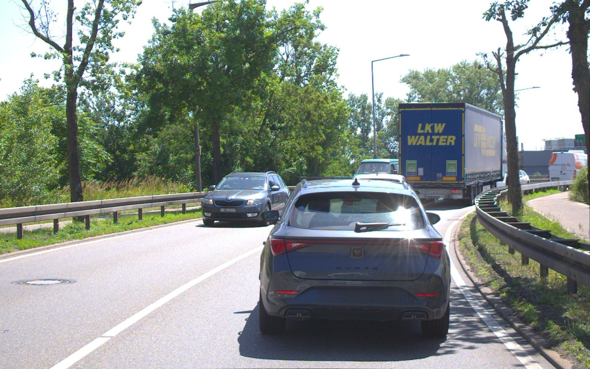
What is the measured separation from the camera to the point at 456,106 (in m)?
40.0

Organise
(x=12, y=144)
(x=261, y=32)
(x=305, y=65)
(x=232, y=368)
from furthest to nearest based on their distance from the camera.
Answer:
(x=305, y=65) → (x=261, y=32) → (x=12, y=144) → (x=232, y=368)

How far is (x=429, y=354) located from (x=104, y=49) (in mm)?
19026

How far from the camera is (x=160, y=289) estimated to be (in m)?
13.4

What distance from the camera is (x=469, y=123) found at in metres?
39.5

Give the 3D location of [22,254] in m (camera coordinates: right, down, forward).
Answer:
(-4.64, 1.25, 18.03)

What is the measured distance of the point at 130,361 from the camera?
8.37 m

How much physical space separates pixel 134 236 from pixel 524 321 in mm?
14187

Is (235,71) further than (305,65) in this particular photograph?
No

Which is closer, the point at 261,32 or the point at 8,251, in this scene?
the point at 8,251

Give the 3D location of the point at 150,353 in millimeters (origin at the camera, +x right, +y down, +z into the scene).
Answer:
(-1195, 1435, 8809)

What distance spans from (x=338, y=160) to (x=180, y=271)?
44.3 metres

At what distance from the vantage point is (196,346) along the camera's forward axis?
30.3 feet

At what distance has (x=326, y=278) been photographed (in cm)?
859

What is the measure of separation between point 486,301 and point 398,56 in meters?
55.7

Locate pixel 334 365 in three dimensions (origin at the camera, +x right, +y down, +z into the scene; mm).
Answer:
(327, 1446, 8287)

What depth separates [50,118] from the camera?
3624 cm

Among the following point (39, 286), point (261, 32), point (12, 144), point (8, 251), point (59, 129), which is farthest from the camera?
point (59, 129)

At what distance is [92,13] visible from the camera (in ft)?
83.1

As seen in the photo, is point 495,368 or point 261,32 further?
point 261,32

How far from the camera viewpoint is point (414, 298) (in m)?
8.57

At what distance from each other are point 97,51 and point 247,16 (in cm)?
1238

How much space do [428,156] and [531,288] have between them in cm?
2772
